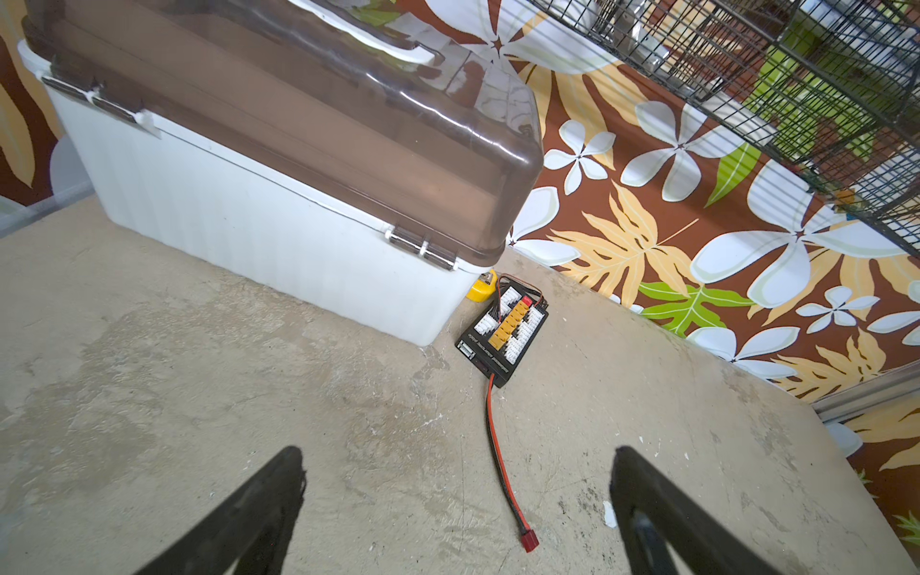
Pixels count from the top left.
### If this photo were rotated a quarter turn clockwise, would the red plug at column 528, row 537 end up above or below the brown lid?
below

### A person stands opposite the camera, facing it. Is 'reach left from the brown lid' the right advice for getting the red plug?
yes

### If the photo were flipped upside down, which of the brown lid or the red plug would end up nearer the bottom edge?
the brown lid

